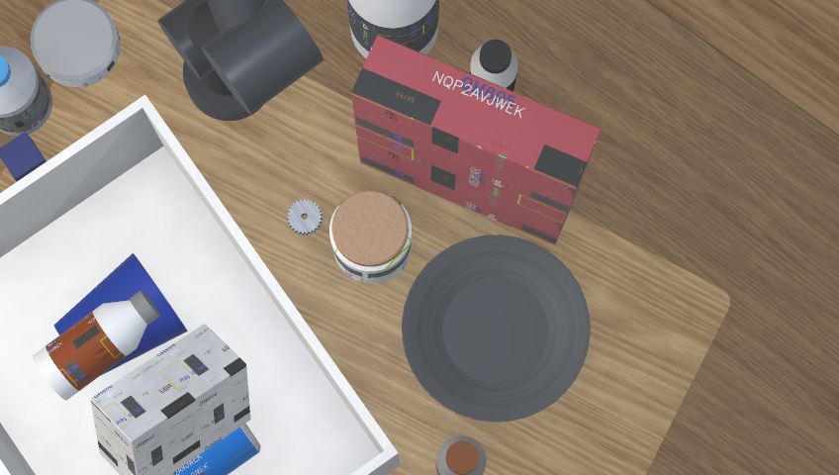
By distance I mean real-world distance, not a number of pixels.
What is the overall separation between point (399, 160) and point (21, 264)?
39.1 cm

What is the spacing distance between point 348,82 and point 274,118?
0.082 m

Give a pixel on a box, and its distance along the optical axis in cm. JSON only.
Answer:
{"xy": [172, 406], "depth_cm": 194.5}

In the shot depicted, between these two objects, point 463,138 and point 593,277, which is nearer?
point 463,138

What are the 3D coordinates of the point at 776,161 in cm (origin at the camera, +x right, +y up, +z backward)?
(35.2, 7.5, -216.6)

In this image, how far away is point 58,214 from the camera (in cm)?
214.2

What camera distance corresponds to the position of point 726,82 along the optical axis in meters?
2.179

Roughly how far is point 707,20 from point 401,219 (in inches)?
36.47

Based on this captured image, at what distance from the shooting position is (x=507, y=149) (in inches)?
73.33

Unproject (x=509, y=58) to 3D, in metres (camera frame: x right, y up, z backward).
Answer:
(0.084, 0.167, -2.056)

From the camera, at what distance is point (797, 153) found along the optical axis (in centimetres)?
216.7

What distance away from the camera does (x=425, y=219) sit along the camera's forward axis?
84.88 inches

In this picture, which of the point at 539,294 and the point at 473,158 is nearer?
the point at 473,158

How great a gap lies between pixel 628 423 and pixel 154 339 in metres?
0.462

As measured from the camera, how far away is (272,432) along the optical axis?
2.118 m

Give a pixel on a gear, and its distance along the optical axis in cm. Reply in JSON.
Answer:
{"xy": [300, 212], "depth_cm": 214.7}

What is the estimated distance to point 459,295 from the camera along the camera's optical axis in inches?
84.22

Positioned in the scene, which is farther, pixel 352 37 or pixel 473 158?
pixel 352 37

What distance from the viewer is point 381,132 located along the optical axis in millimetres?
1975
